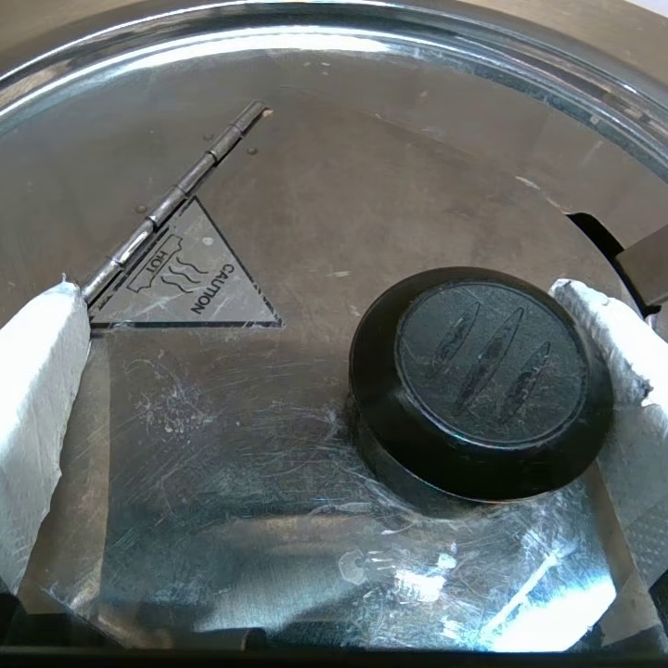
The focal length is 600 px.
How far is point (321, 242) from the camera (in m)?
0.14
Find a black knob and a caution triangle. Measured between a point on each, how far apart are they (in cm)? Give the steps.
Black knob: at (477, 372), depth ≈ 9.6 cm
Caution triangle: at (188, 289), depth ≈ 13.2 cm
Gap in the image plane ≈ 5.3 cm
Depth gap = 13.2 - 9.6 = 3.6 cm
Straight-line distance = √(gap in the image plane² + depth gap²) = √(5.3² + 3.6²) = 6.4 cm
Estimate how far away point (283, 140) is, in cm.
15.4
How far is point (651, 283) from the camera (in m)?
0.13
